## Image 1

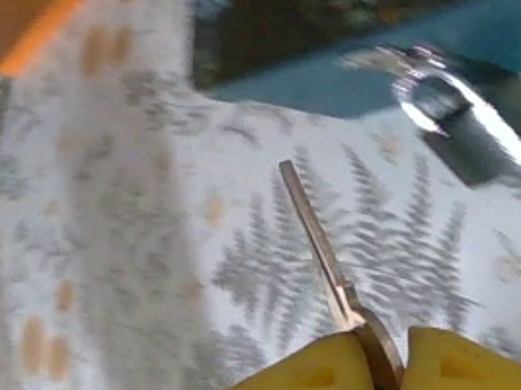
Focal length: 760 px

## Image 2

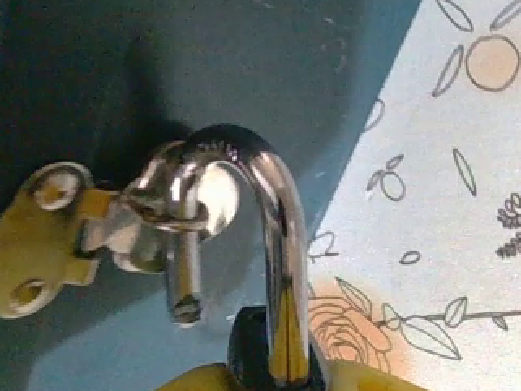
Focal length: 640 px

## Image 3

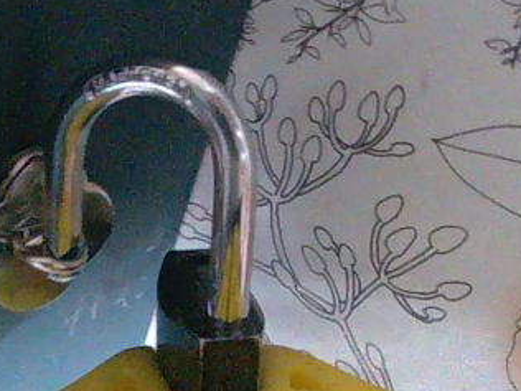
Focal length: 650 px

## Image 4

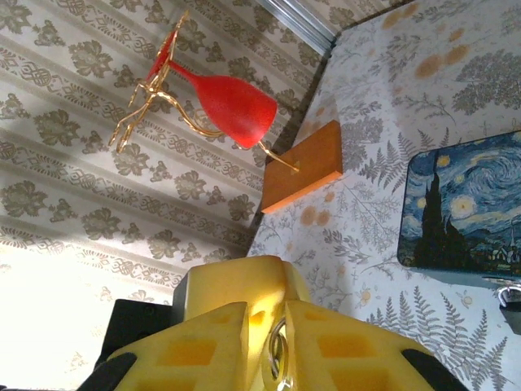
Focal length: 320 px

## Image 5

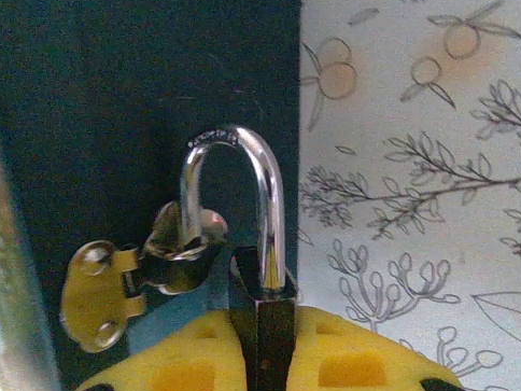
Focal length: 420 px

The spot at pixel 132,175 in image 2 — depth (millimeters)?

86 mm

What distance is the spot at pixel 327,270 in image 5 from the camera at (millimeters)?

125 mm

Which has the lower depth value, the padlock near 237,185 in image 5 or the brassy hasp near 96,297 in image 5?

the brassy hasp

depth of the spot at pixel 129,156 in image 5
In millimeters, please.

84 mm

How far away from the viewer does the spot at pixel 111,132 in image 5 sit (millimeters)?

80 mm

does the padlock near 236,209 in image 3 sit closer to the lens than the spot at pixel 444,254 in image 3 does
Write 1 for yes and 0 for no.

1

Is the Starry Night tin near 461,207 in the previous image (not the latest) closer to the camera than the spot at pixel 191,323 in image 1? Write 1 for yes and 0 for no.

1

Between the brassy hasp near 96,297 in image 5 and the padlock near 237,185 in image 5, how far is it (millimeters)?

42 mm

